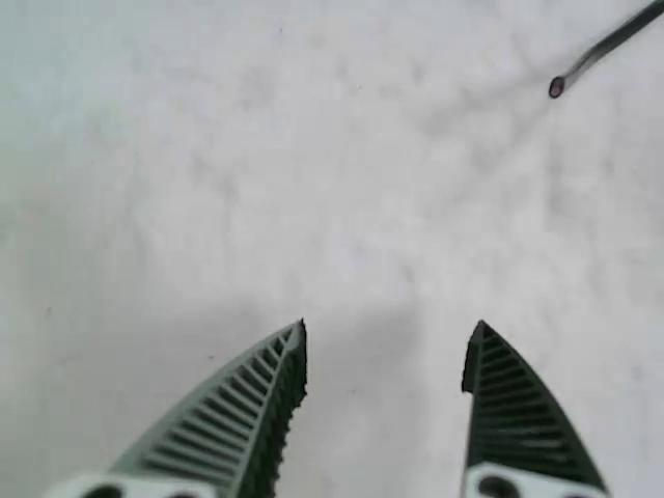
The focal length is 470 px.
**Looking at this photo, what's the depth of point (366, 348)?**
about 14.4 centimetres

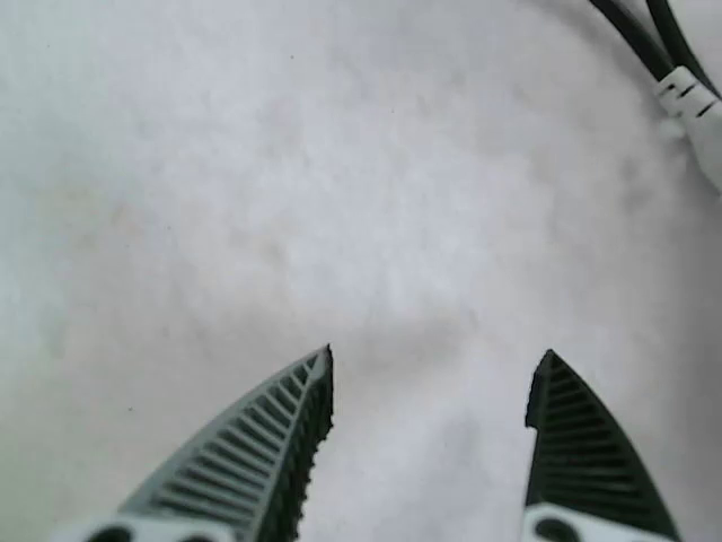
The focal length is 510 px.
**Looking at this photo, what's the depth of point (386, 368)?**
about 15.6 centimetres

